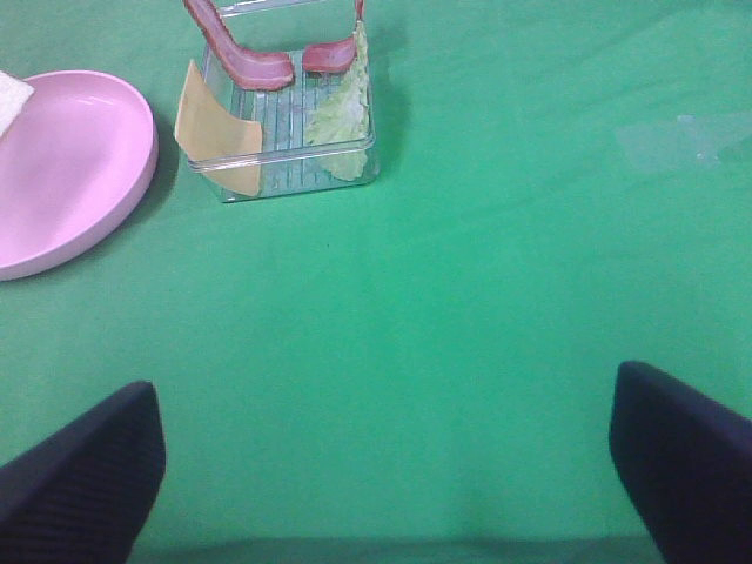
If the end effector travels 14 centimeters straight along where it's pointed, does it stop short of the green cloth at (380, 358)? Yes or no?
yes
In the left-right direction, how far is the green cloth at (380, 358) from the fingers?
right by 0.7 centimeters
